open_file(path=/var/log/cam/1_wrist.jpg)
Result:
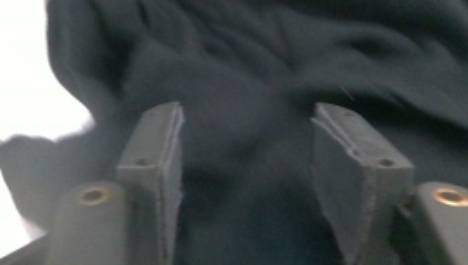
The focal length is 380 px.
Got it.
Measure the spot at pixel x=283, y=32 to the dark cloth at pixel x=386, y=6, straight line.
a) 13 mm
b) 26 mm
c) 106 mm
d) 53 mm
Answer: d
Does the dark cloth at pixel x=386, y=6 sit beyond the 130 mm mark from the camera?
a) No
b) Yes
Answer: b
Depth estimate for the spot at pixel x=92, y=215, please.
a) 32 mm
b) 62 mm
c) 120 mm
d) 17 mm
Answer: b
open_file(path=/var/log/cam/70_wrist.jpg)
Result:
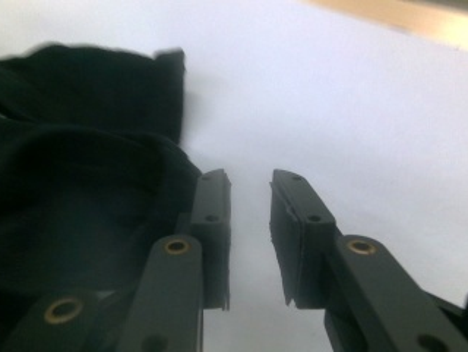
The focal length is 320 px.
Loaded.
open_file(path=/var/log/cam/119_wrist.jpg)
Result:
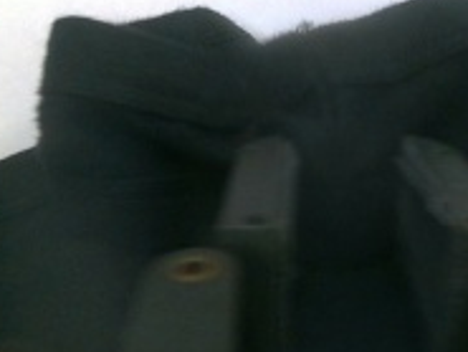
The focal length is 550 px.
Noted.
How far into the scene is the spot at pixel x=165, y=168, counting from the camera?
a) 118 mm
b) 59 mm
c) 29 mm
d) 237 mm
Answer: a
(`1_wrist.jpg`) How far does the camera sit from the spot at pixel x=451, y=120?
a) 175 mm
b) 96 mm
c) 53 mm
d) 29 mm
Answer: a
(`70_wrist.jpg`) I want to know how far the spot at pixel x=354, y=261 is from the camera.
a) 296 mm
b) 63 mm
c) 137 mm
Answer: b
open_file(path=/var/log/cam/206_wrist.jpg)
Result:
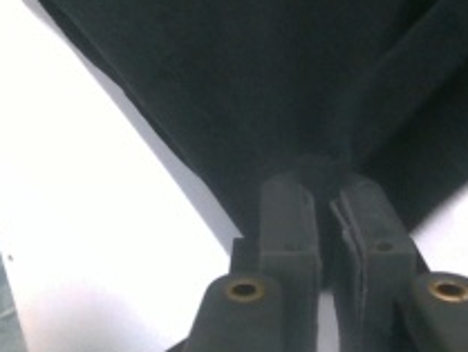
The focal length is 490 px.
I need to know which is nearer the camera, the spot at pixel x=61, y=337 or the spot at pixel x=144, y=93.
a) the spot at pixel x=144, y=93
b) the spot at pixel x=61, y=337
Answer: b
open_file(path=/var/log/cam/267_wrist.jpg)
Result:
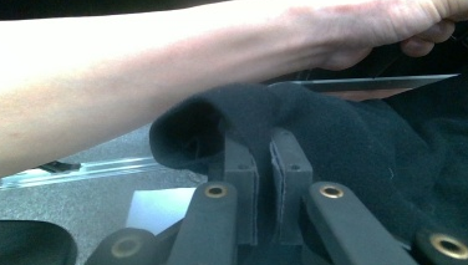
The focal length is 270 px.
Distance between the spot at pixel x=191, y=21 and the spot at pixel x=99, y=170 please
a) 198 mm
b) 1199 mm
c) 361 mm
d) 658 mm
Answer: b
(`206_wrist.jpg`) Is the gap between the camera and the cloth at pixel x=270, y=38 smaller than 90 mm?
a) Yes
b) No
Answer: b
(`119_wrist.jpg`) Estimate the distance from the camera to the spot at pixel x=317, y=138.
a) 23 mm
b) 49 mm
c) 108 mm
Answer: c
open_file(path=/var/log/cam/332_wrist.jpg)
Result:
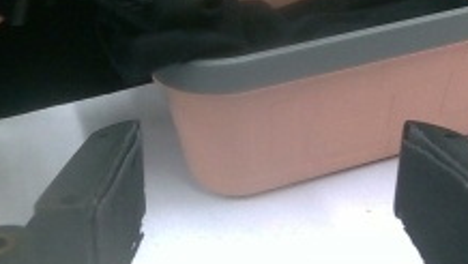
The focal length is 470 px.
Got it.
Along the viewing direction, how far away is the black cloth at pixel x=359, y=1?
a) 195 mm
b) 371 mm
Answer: b
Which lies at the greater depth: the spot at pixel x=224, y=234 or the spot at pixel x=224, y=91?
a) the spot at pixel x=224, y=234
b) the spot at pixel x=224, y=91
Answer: a
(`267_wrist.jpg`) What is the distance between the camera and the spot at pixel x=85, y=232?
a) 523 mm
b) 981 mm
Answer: b
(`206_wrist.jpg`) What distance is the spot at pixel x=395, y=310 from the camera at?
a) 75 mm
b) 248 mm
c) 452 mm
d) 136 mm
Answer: a
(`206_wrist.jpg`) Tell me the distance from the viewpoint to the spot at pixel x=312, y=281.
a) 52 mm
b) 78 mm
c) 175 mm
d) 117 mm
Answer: b
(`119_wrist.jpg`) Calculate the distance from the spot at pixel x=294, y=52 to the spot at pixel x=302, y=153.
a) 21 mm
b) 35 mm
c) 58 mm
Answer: a
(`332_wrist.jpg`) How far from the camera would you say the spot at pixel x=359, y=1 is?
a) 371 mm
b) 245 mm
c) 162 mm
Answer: a
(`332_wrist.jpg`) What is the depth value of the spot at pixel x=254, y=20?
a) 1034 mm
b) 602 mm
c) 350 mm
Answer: c
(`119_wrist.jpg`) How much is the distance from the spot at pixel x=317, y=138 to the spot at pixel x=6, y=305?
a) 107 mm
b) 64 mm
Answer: b
